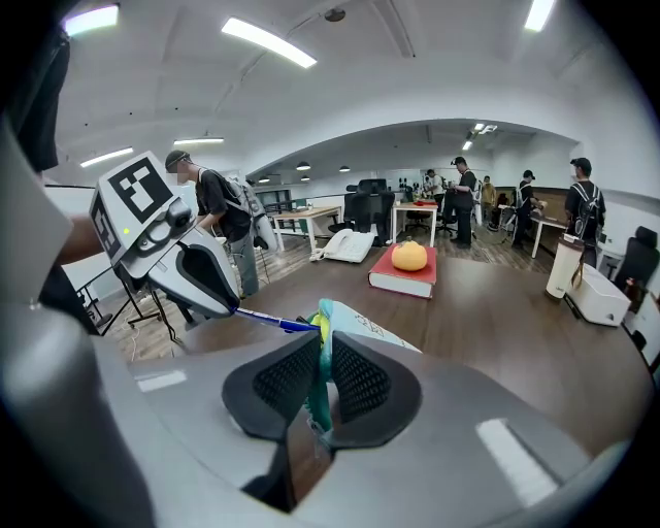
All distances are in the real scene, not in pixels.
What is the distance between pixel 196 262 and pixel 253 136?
17.146ft

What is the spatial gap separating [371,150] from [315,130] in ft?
7.822

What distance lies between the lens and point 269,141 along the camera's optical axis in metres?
3.405

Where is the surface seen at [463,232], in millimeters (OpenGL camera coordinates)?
(2832, 565, -2657)

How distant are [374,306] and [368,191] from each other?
5.179 feet

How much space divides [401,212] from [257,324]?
3.586 metres

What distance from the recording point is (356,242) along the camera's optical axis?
2.149 feet

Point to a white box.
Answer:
[599, 291]

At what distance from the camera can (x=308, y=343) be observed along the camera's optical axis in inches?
3.78

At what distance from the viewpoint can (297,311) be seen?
363 millimetres

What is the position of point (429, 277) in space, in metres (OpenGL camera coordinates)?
(0.251, -0.047, -0.348)

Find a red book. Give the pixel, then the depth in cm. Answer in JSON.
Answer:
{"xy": [403, 275], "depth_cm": 37.8}

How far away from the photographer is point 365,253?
61.0cm

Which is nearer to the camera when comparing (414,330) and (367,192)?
(414,330)

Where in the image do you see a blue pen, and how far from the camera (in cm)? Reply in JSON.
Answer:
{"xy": [270, 321], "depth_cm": 15.5}

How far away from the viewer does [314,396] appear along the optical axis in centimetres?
10.0

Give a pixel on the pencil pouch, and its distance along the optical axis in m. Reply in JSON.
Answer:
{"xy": [350, 328], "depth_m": 0.125}

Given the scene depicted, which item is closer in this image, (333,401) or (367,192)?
(333,401)

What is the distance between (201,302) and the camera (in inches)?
5.29

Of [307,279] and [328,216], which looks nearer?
[307,279]

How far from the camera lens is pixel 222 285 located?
0.554 ft
